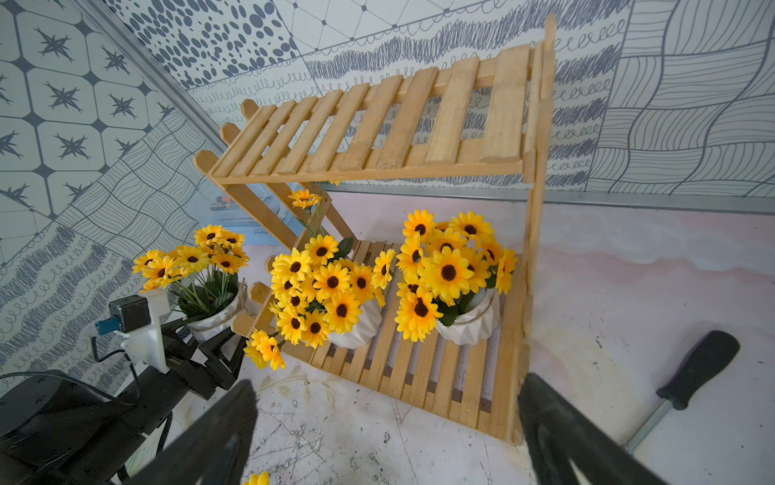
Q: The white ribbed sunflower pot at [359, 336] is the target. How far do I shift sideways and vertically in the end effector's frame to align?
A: Left 3.5cm / down 18.5cm.
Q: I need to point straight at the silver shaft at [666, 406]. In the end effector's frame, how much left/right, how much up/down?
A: Right 26.9cm / down 16.3cm.
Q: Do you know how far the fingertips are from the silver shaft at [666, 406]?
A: Approximately 33.1cm.
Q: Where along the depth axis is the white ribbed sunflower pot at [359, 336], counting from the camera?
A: Approximately 36.4cm.
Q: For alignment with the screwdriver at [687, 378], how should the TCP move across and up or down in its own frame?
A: Right 28.9cm / down 14.0cm.
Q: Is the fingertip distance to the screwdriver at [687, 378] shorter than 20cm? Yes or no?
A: No.
